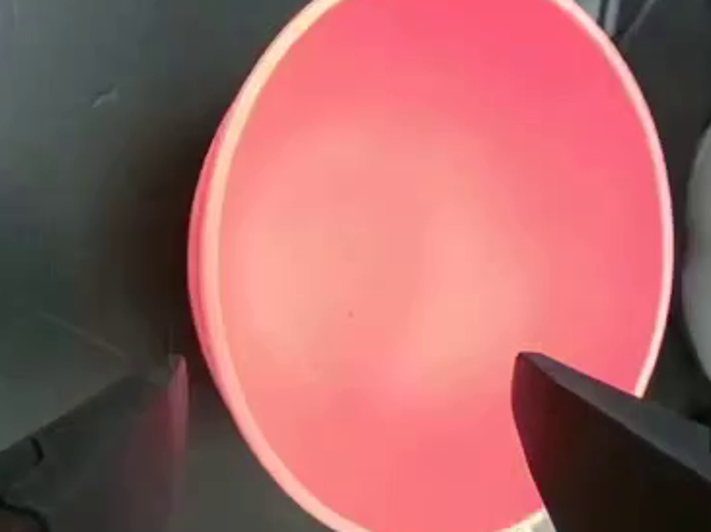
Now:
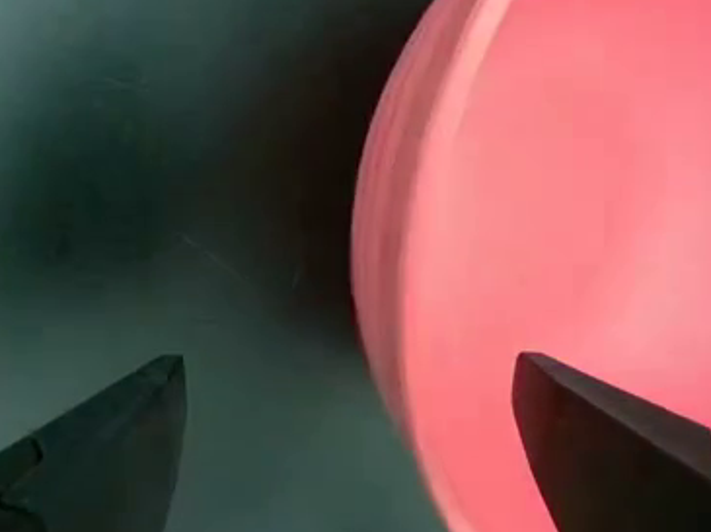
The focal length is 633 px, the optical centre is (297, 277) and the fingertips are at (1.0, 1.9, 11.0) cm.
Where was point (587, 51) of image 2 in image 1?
[341, 143]
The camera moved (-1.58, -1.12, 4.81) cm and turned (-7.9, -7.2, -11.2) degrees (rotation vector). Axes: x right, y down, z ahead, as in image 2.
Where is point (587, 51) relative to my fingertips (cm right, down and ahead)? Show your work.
In image 1: (341, 143)
Lens distortion: small
Without the rotation = (341, 143) rotated by (7.9, 7.2, 11.2) degrees = (461, 65)
Disparity in x = 461 - 587 = -126 px
Pixels from centre = 461 - 297 = 164 px
Depth = (focal length * move right - pixels from centre * move ahead) / disparity = (633 * (-1.58) - 164 * 4.81) / (-126) = (-1000.14 - 788.84) / (-126) = -1788.98 / (-126) = 14.2 cm
Right of the camera = (x - centre x) * depth / focal length = (587 - 297) * 14.2 / 633 = 6.5 cm
Down from the camera = (y - centre y) * depth / focal length = (51 - 277) * 14.2 / 633 = -5.1 cm
From the fingertips = (right, down, depth) - fingertips = (6.5, -5.1, 14.2) - (1.0, 1.9, 11.0) = (5.5, -7.0, 3.2) cm
Between the fingers? no
